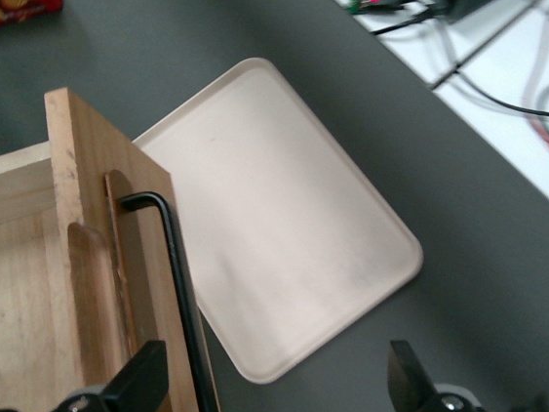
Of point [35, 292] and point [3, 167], point [3, 167] is higher.
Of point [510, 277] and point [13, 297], point [510, 277] is lower.
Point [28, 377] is twenty-three centimetres above the tabletop.
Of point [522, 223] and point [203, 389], point [203, 389] is higher.
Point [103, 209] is thirty centimetres above the tabletop.
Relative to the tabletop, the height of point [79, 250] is thirty-two centimetres.
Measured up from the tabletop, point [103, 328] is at thirty-one centimetres.
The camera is forty-eight centimetres above the tabletop.
